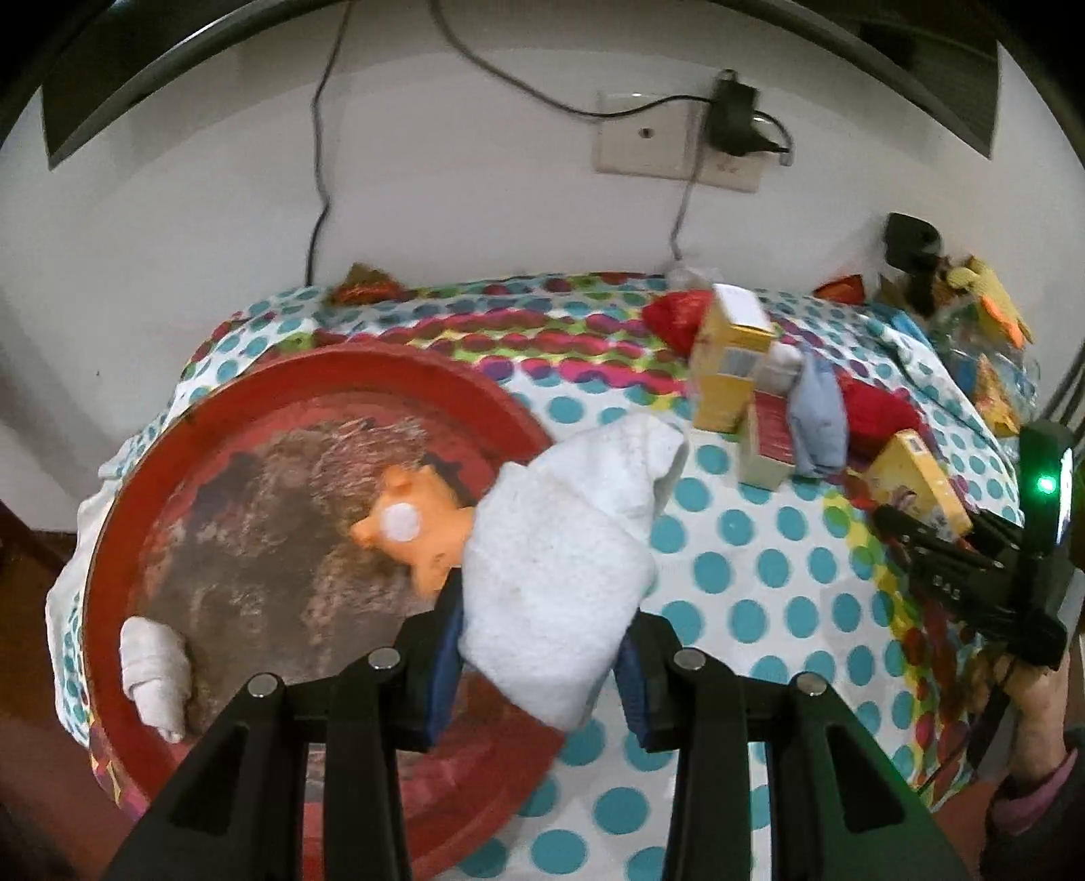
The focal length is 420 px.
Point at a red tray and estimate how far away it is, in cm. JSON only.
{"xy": [461, 790], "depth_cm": 13.8}
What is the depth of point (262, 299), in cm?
36.0
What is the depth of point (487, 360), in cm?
30.6
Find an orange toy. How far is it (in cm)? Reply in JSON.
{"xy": [420, 524], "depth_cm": 17.8}
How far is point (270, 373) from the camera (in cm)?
25.4
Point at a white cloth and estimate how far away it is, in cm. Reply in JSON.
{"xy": [559, 567], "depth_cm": 9.2}
